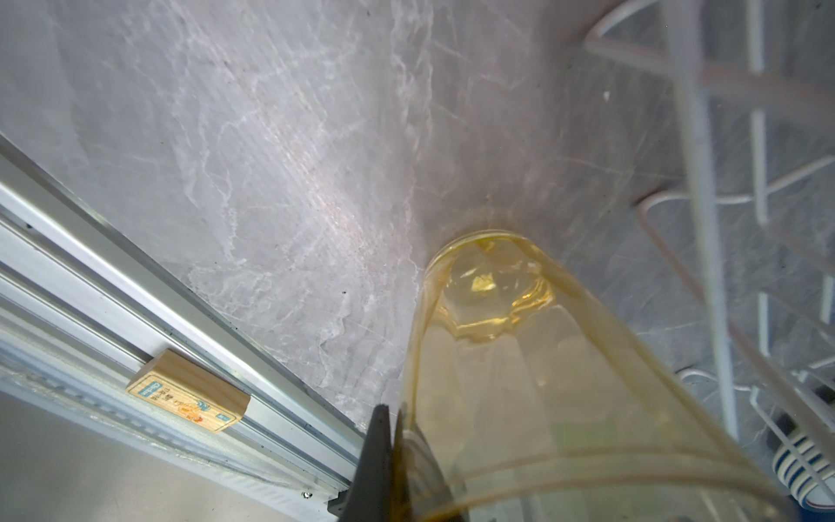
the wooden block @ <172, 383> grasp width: 3.2 centimeters
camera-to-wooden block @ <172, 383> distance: 16.6 centimeters
